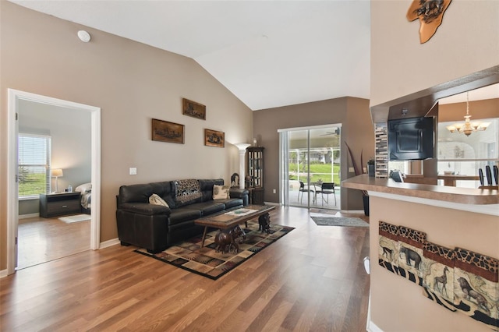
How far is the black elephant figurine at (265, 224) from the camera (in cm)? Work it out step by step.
Edges: (267, 212), (267, 233)
Real size ≈ 37.9 cm
Size in pixels = 233 − 212 = 21 px
Focal length ≈ 210 px
Depth = focal length × real size ÷ size in pixels = 210 × 37.9 ÷ 21 = 379.0 cm
